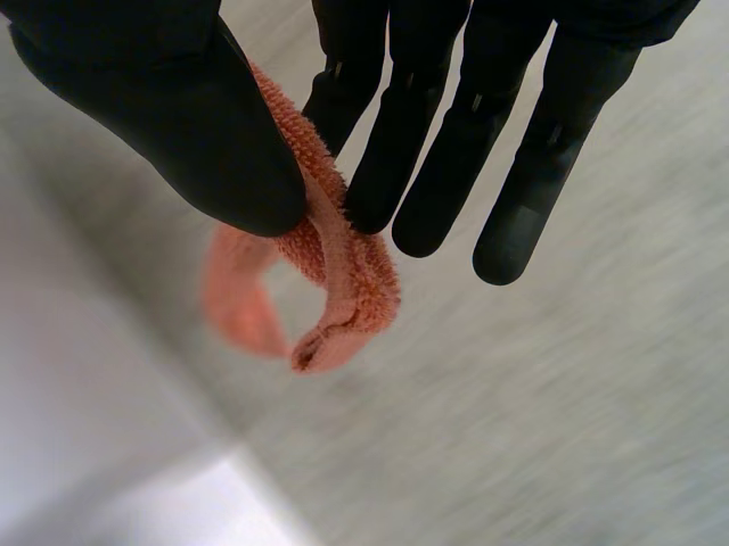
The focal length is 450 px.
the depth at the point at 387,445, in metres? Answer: It's roughly 0.537m from the lens.
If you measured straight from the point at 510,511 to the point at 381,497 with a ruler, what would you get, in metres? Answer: ~0.154m
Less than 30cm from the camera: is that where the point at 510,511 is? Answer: No.
